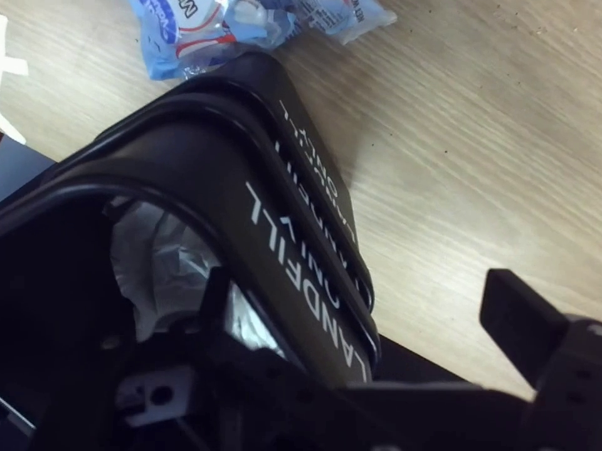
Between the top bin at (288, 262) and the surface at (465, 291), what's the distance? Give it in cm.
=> 33.8
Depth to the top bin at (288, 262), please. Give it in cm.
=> 17.6
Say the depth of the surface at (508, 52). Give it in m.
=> 0.358
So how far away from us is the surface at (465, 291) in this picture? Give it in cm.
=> 46.6
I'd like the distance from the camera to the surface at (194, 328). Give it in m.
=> 0.112
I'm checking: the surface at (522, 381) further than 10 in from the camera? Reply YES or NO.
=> YES.
